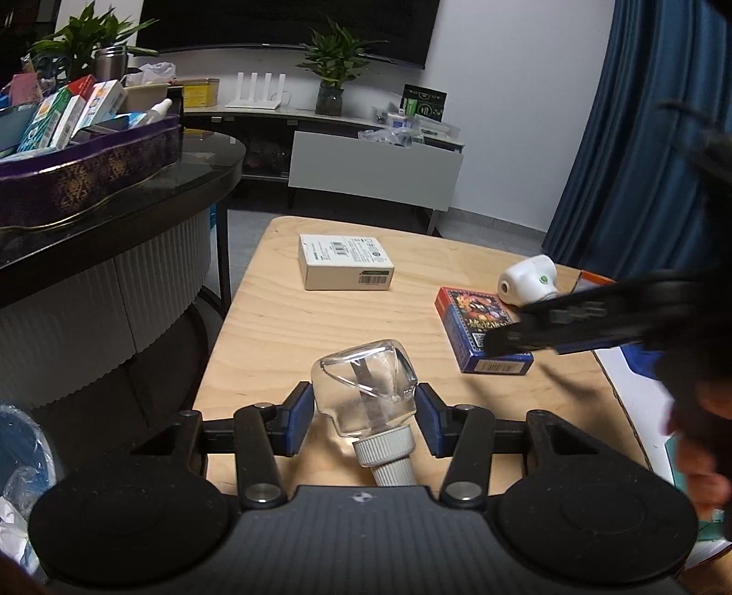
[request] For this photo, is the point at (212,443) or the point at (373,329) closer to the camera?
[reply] The point at (212,443) sits closer.
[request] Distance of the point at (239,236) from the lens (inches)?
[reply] The camera is 46.5 in from the point at (239,236).
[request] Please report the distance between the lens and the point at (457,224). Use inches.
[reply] 68.3 in.
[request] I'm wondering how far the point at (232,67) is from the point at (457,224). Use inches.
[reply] I'd say 55.5 in.
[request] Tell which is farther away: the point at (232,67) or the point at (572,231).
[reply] The point at (572,231) lies farther out.
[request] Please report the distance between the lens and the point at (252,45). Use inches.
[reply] The depth is 44.5 in.
